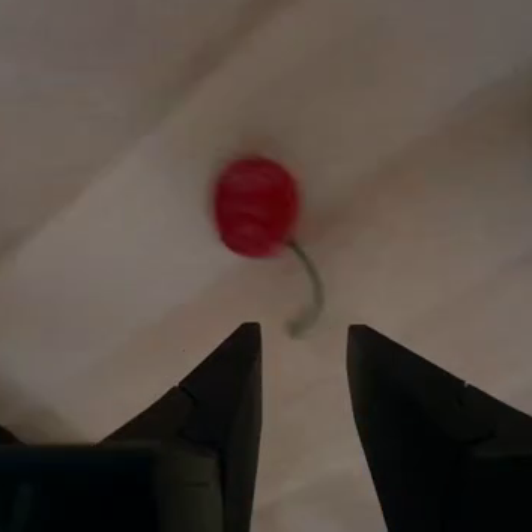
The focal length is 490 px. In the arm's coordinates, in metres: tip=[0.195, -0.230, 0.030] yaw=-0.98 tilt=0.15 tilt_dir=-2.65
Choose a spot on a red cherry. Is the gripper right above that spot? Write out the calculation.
Red cherry: pixel (257, 205)
Going straight down, the gripper lands at: (296, 262)
Offset right in the image ~ -0.011 m
Offset up in the image ~ 0.023 m
Image right, in the arm's axes = (cos(yaw), sin(yaw)) = (cos(-0.98), sin(-0.98)) = (0.557, -0.830)
Image up, in the arm's axes = (-sin(yaw), cos(yaw)) = (0.830, 0.557)
Move = offset right * image right + offset up * image up = -0.011 * (0.557, -0.830) + 0.023 * (0.830, 0.557) = (0.013, 0.022) m
Target = tip + move = (0.195, -0.230) + (0.013, 0.022) = (0.208, -0.208) m
Distance to move = sqrt(0.013**2 + 0.022**2) = 0.026 m
Lined up (within 0.02 m)? 0.026 >= 0.02, so no
